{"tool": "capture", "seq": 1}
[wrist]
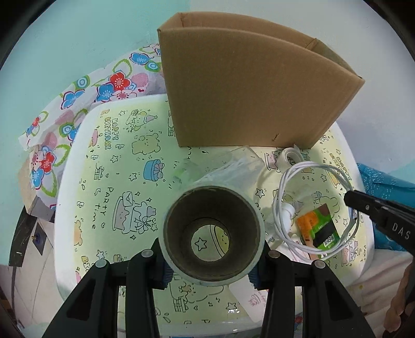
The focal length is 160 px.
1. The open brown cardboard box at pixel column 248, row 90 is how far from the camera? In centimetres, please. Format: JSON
{"answer_cm": 13.6}
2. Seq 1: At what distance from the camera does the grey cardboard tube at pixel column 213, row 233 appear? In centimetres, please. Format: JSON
{"answer_cm": 18.8}
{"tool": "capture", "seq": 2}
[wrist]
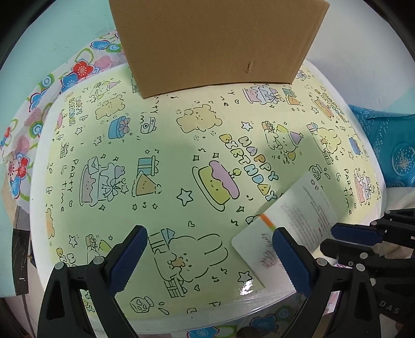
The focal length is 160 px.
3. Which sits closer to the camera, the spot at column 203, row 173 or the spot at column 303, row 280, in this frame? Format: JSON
{"answer": "spot at column 303, row 280"}
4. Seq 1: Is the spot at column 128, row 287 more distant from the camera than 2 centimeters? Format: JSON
{"answer": true}
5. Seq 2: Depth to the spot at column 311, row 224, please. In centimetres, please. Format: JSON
{"answer_cm": 13.1}
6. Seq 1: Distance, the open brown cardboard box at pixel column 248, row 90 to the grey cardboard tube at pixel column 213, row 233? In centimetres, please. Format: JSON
{"answer_cm": 16.6}
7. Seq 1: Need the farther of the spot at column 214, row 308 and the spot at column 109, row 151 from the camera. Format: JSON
{"answer": "spot at column 109, row 151"}
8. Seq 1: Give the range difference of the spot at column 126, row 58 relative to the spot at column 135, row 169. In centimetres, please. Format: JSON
{"answer_cm": 10.1}
